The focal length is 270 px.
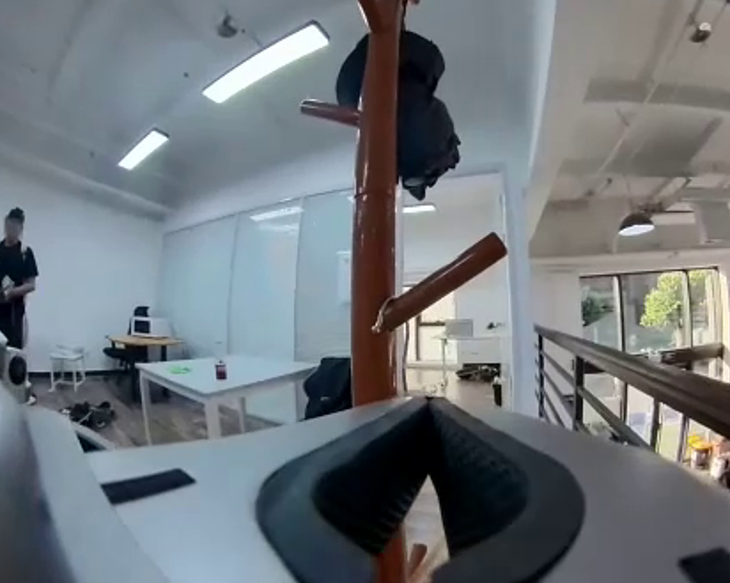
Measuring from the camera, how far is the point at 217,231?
3.589m

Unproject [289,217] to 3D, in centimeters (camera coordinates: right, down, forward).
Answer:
(-85.6, -81.0, 295.4)

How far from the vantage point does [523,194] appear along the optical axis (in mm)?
1826

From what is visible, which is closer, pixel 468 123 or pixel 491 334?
pixel 468 123

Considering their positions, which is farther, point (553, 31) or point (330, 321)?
point (330, 321)

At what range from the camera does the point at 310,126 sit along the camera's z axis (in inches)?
112.48

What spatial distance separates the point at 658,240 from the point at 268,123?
6410mm

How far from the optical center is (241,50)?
6.037ft

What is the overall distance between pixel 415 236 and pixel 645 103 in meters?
3.629

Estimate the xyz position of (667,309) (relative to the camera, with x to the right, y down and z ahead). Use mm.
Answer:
(5466, 491, 2980)

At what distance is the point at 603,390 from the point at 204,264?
6.741m

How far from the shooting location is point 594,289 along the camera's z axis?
3.789 m

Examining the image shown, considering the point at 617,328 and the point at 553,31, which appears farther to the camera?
the point at 617,328

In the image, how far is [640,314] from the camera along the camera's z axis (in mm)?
3282

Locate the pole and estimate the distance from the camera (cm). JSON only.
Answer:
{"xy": [380, 225], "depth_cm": 18.8}

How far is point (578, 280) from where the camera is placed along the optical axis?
382.0cm

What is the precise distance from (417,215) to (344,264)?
211.5cm

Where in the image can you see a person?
(13, 266)

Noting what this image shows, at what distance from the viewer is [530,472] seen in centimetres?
5.0
